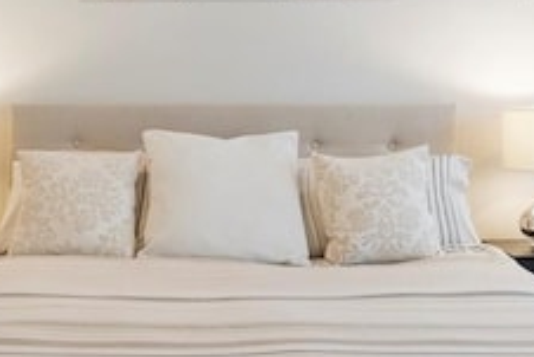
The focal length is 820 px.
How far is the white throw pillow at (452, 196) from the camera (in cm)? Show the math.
Edge pixels: (445, 154), (460, 250)
Actual size ≈ 36.5 cm
Apparent size = √((460 − 445)² + (250 − 154)²) = 97 px
Distance = focal length × actual size ÷ apparent size = 820 × 36.5 ÷ 97 = 308.6 cm
